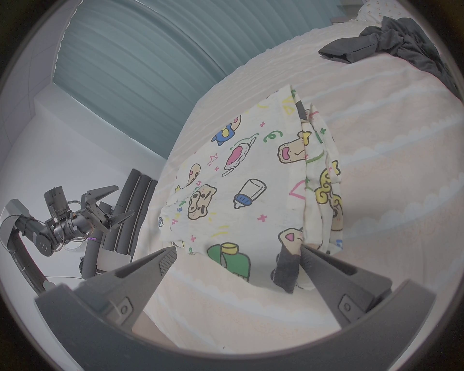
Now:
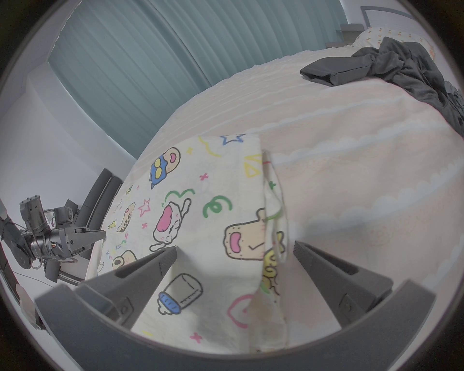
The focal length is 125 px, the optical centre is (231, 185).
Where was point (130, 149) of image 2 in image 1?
[155, 148]
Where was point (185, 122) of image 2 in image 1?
[216, 108]
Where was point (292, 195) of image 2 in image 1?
[340, 139]
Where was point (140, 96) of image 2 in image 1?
[157, 95]
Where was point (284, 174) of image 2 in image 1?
[331, 127]
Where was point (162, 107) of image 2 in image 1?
[180, 103]
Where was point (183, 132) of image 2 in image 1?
[219, 116]
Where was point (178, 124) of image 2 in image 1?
[208, 112]
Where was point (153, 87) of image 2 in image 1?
[169, 85]
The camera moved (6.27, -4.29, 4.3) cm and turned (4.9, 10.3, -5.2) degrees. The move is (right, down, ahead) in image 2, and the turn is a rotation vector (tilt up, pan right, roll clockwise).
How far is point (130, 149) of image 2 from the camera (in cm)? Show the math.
Same point in image 1: (155, 148)
Lens distortion: too large to triangulate
Depth ≈ 173.8 cm
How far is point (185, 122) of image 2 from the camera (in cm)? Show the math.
Same point in image 1: (216, 108)
Lens distortion: too large to triangulate
Depth ≈ 45.7 cm
